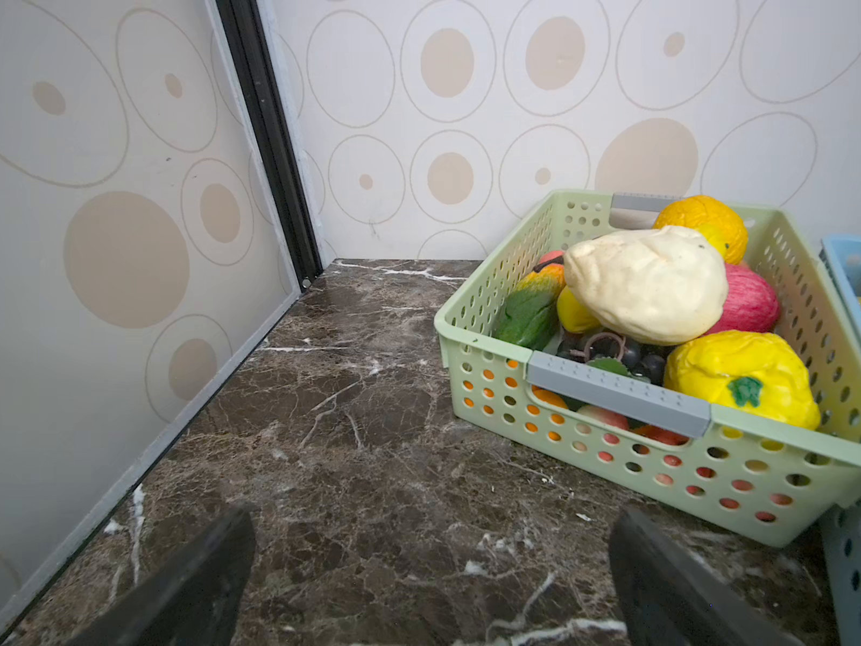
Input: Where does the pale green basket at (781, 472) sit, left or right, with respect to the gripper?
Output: right
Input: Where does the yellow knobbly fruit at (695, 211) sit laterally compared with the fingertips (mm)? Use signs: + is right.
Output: +229
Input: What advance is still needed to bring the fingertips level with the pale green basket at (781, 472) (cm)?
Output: 5.0
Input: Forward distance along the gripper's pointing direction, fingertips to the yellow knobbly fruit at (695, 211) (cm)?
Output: 25.0
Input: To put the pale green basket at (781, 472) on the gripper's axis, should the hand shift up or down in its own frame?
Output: down
